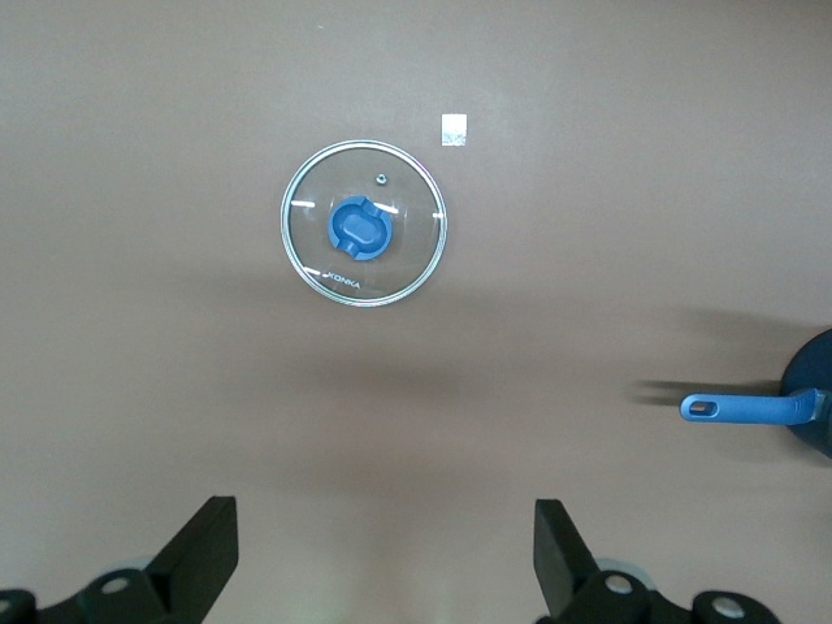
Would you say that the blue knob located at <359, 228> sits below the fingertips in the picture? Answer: No.
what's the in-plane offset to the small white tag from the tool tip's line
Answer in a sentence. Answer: Pointing the fingers straight at the small white tag calls for a shift of 4.6 centimetres right and 22.7 centimetres up.
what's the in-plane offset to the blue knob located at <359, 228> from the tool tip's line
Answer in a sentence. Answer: Pointing the fingers straight at the blue knob located at <359, 228> calls for a shift of 4.8 centimetres left and 11.9 centimetres up.
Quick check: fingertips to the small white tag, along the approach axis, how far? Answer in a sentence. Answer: The axial distance from the jaws to the small white tag is 36.8 centimetres.
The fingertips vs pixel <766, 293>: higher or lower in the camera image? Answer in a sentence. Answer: In the camera image, the fingertips appear lower than pixel <766, 293>.
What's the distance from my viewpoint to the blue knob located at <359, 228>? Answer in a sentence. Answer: The distance between the camera and the blue knob located at <359, 228> comes out to 47.9 centimetres.
